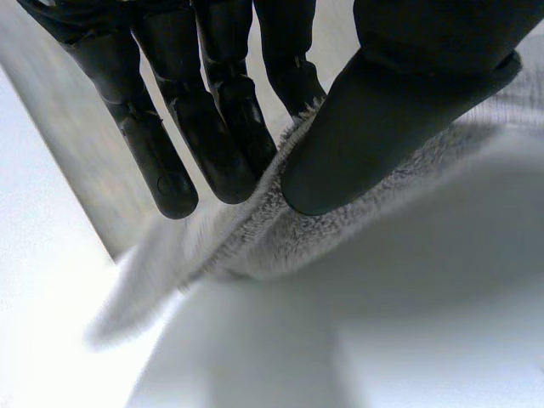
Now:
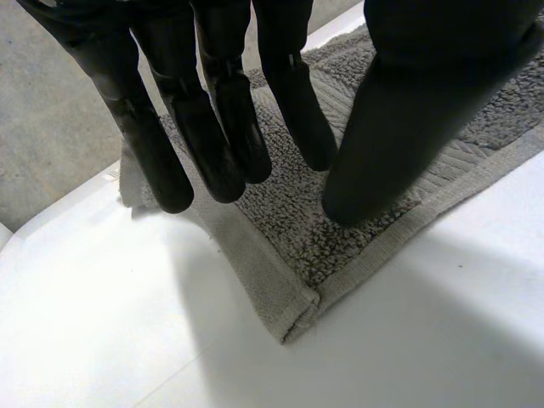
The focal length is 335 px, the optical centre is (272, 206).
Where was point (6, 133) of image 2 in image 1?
[134, 182]
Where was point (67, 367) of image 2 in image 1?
out of view
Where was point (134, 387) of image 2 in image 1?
out of view
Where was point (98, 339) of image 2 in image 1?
out of view
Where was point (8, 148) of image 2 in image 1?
[132, 194]
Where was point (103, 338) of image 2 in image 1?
out of view
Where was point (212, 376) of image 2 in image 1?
out of view
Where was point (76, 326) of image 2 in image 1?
out of view
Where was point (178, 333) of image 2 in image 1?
out of view
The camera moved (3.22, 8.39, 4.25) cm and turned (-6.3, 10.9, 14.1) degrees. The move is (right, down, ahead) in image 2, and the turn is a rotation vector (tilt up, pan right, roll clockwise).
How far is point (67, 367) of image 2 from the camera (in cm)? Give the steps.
Same point in image 1: out of view, so can't triangulate
Depth ≈ 15.5 cm
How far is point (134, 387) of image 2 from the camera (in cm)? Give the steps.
Same point in image 1: out of view, so can't triangulate
Depth ≈ 12.3 cm
